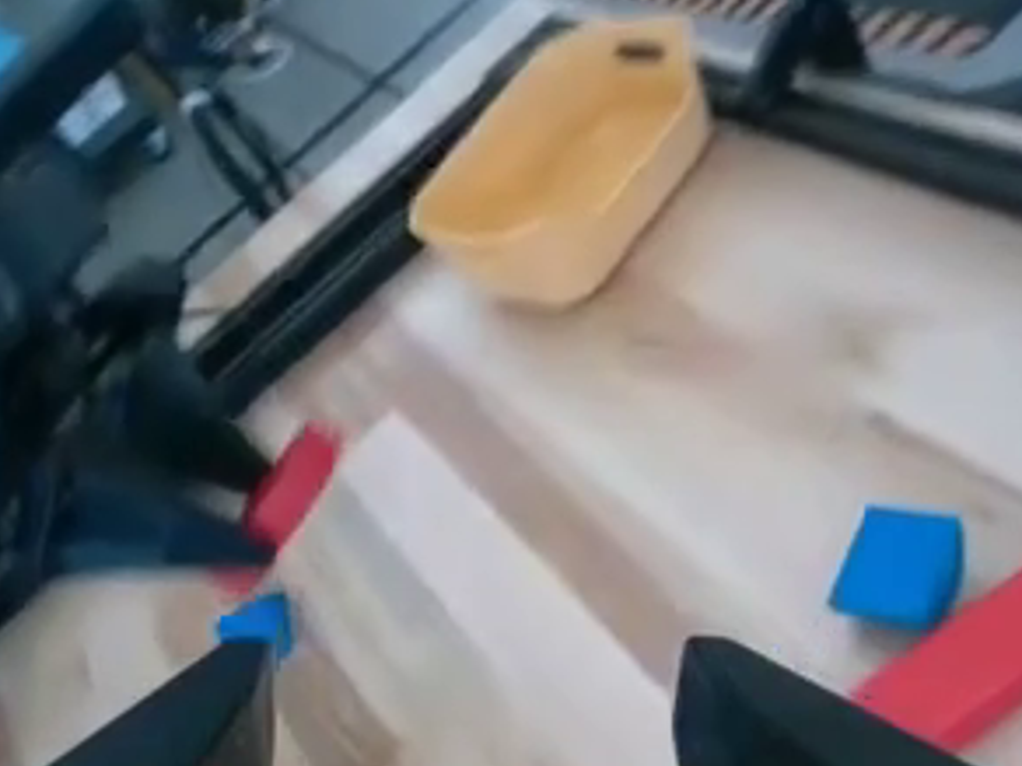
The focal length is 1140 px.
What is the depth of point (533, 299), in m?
0.567
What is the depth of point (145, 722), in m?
0.085
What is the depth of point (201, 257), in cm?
296.7
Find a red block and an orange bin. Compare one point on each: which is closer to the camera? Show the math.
Red block: pixel (1016, 641), depth ≈ 33.1 cm
Orange bin: pixel (558, 176), depth ≈ 63.5 cm
Depths: 33.1 < 63.5
Closer to the camera: red block
